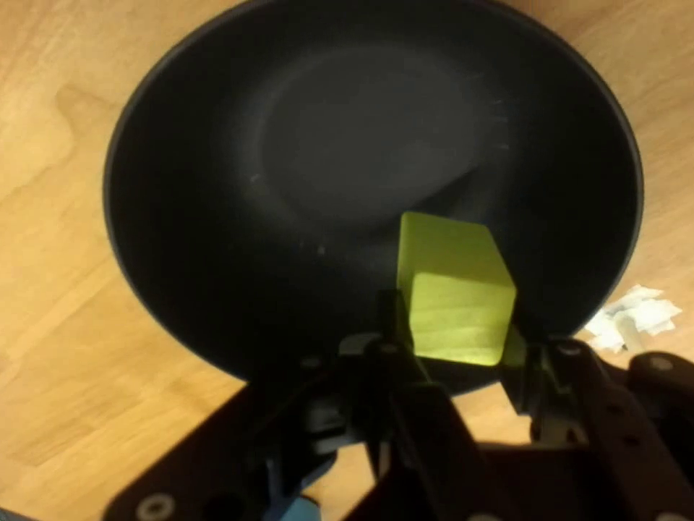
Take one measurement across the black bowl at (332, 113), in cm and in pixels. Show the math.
Actual span ≈ 15.7 cm
Opposite edges: (105, 209), (631, 136)
Span in pixels = √((631 − 105)² + (209 − 136)²) = 531 px
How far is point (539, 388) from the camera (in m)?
0.128
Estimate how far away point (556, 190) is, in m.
0.201
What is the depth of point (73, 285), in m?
0.282
